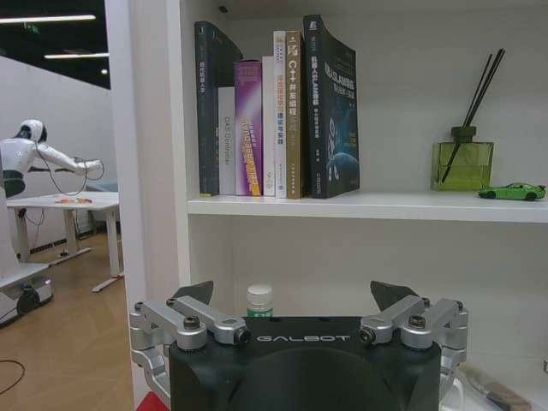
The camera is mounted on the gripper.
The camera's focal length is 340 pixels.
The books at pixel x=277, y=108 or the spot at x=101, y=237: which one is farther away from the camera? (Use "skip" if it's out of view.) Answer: The spot at x=101, y=237
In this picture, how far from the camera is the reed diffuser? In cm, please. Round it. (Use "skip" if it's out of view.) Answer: About 60 cm
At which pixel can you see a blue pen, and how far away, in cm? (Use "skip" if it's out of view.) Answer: skip
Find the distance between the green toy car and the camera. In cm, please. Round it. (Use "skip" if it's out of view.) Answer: About 48 cm
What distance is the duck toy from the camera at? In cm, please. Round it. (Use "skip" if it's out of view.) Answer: skip
